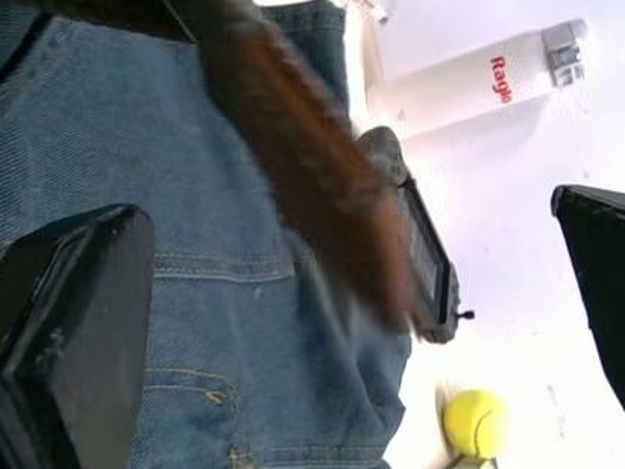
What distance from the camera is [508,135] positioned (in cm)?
64.3

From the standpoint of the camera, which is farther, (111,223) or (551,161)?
(551,161)

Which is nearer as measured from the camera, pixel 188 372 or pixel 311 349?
pixel 188 372

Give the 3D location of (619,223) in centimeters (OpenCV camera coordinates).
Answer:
(4.3, -0.2, 8.3)

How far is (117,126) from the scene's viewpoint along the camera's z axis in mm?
230

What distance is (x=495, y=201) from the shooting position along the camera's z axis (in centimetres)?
63.7

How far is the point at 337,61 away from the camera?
1.159 feet

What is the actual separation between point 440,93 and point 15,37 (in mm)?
484

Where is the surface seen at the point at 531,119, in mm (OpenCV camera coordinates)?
(235, -124, 638)

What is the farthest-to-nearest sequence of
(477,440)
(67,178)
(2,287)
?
(477,440)
(67,178)
(2,287)

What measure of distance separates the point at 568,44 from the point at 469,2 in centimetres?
17.3

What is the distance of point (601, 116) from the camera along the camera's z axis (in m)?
0.614

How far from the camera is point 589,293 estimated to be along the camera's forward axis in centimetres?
9.4

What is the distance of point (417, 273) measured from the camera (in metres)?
0.536

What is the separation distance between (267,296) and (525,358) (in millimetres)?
393

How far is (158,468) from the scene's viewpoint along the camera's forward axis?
0.193 meters

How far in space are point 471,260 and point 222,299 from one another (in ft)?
1.400

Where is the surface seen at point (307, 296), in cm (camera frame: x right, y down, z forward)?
(-0.3, 3.5, 33.4)

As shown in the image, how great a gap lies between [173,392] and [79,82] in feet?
0.388

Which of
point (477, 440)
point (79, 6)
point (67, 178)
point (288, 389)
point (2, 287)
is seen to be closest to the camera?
point (2, 287)

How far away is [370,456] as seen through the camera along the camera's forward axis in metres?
0.327

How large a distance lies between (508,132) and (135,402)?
24.47 inches
